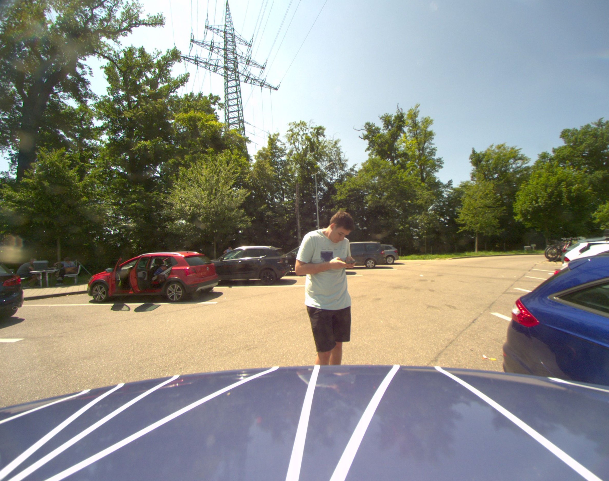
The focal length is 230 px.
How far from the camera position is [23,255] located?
1721 centimetres

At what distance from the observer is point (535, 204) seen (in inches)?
932

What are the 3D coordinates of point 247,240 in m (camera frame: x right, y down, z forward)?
(-5.25, -0.01, 22.21)

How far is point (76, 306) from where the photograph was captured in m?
7.87

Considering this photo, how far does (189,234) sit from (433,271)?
1836 centimetres

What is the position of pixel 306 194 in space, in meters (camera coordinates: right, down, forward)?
(0.36, -5.67, 29.40)

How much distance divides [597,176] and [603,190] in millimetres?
5801

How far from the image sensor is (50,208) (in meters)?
12.0

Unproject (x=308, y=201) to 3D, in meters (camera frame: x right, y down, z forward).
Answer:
(0.64, -4.95, 30.56)

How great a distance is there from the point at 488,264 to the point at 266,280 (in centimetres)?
1564

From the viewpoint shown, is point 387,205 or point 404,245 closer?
point 387,205

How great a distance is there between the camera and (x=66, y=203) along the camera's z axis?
493 inches

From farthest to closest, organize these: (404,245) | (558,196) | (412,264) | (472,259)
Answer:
(404,245) → (558,196) → (472,259) → (412,264)

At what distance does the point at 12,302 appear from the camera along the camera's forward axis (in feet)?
18.8

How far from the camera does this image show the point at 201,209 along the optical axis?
1642 cm

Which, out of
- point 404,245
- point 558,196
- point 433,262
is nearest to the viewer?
point 433,262

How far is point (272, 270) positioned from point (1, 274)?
683cm

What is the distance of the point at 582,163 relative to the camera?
42829 mm

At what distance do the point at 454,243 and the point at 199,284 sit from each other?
3694 centimetres

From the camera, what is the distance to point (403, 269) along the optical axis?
1405 centimetres

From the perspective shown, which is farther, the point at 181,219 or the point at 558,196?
the point at 558,196

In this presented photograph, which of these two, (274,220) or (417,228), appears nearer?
(274,220)

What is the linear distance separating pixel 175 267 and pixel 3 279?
3329 millimetres
